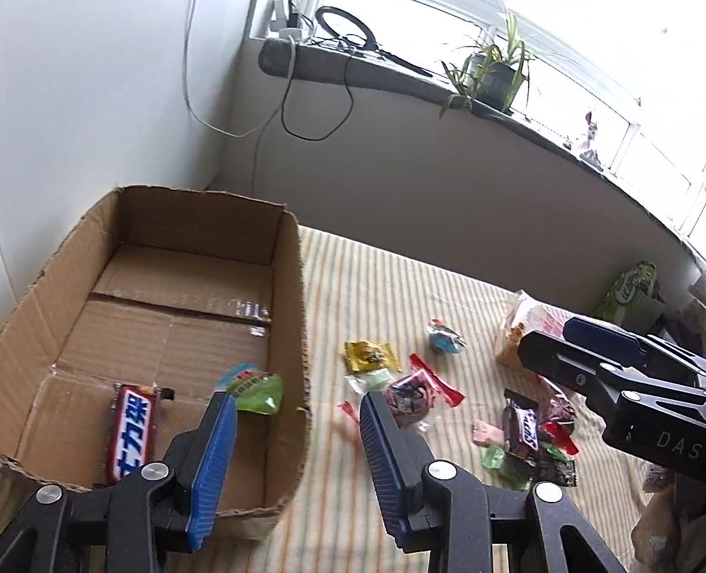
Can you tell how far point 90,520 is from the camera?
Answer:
approx. 5.0cm
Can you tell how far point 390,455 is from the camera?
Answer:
approx. 8.4cm
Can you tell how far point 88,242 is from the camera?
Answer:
approx. 22.7cm
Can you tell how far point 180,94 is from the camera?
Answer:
approx. 41.9cm
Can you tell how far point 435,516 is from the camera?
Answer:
approx. 6.6cm
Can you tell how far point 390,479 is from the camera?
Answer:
approx. 7.7cm
